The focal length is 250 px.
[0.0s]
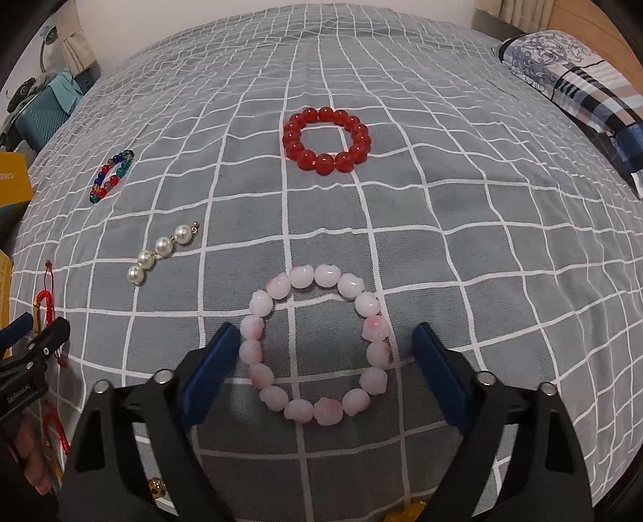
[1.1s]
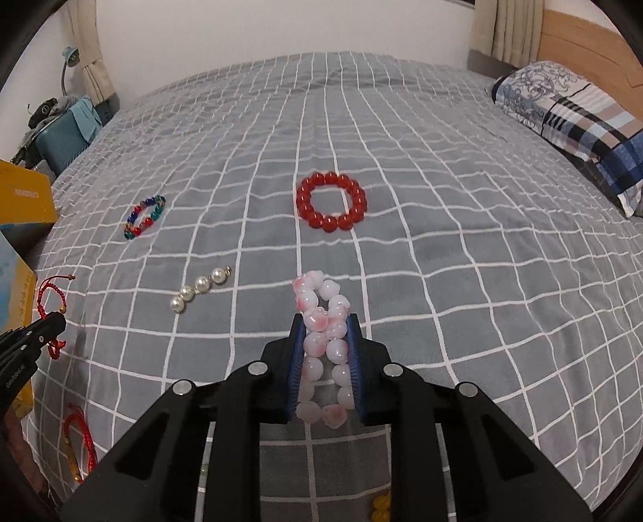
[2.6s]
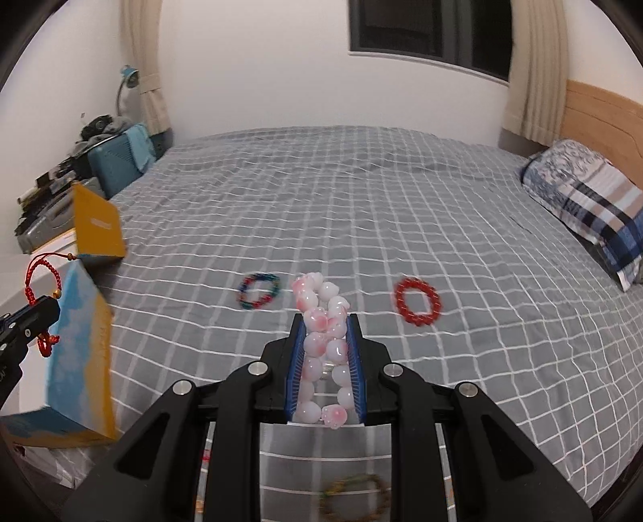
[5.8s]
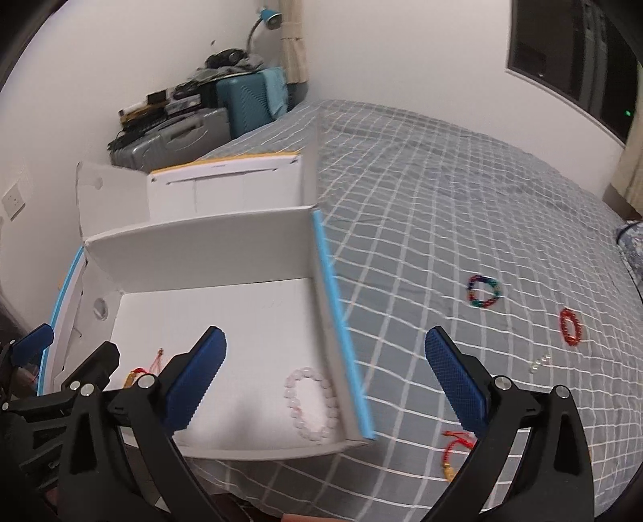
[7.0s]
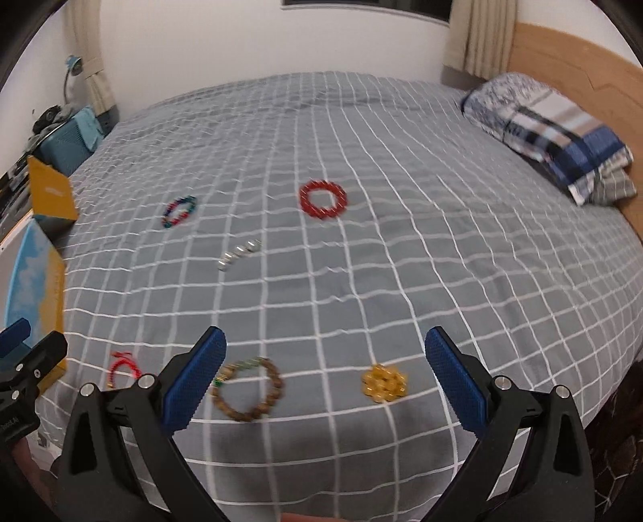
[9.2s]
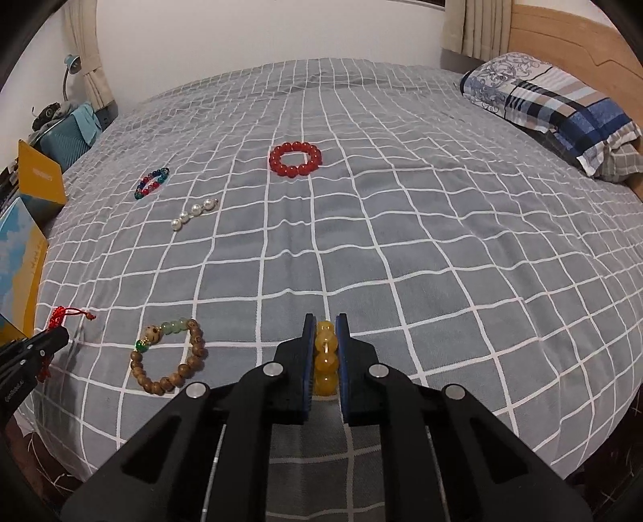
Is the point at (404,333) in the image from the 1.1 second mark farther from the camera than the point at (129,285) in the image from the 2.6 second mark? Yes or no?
no
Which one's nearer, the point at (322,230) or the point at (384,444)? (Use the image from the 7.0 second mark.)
point at (384,444)
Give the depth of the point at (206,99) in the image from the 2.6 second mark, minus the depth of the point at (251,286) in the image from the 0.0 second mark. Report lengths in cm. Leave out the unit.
80.5
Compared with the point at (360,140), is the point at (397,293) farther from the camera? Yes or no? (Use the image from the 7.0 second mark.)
no
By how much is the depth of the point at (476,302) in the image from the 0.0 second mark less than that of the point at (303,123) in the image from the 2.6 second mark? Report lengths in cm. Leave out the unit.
89.7
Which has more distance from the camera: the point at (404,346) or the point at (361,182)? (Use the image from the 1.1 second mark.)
point at (361,182)
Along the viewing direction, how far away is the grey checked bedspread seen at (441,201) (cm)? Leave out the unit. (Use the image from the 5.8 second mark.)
56.0
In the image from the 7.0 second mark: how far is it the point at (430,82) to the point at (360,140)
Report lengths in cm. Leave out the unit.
87.2
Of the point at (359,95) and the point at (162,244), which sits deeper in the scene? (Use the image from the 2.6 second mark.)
point at (359,95)
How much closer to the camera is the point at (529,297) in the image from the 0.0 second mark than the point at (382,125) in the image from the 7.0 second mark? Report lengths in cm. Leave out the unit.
49.1
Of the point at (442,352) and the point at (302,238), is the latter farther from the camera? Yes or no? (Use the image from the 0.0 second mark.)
yes
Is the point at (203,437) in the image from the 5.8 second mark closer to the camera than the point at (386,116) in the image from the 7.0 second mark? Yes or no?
yes
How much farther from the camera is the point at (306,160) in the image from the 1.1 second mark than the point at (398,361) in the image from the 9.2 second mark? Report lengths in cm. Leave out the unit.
15.6
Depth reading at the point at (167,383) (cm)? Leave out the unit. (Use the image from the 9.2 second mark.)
10.8
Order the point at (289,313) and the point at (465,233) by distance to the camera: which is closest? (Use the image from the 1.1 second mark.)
point at (289,313)
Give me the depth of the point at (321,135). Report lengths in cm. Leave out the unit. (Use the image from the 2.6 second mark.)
94.8
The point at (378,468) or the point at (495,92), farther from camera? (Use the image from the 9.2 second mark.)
point at (495,92)
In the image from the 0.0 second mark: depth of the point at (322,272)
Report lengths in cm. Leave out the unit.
11.9
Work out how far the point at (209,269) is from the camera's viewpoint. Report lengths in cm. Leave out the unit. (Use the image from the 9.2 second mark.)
18.2
